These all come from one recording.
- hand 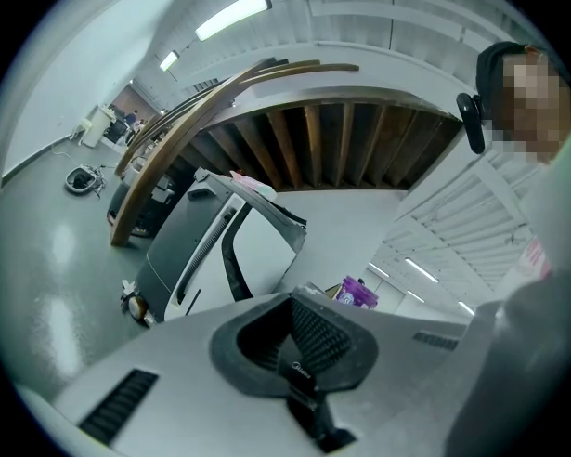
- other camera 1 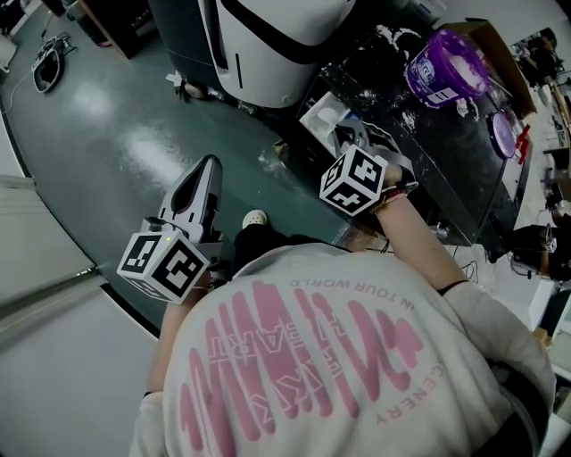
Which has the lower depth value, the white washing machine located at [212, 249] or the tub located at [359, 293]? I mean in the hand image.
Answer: the tub
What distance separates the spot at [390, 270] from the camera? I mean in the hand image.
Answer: approx. 407.6 cm
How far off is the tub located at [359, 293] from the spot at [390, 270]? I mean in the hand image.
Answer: approx. 508.8 cm
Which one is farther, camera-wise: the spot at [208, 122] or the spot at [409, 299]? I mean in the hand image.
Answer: the spot at [409, 299]
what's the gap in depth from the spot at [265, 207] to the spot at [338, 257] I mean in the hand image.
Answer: approx. 107.3 cm
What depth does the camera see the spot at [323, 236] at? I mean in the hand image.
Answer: approx. 175.9 cm
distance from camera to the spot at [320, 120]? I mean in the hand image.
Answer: approx. 97.1 cm
